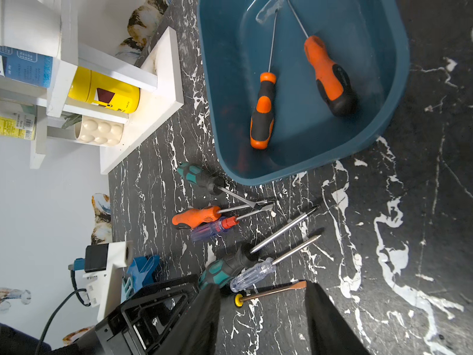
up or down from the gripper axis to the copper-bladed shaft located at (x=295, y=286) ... down
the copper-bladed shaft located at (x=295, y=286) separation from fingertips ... 139 mm
